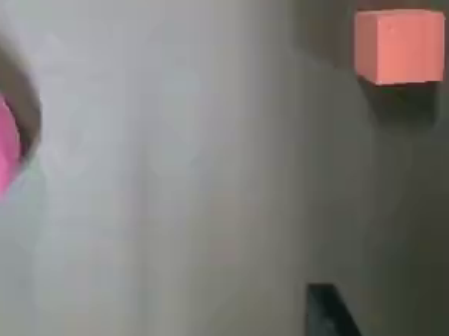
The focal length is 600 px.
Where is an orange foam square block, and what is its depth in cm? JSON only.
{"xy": [397, 40], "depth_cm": 51.8}
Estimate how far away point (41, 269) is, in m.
0.63
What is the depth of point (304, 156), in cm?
60.6
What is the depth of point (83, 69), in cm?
58.5
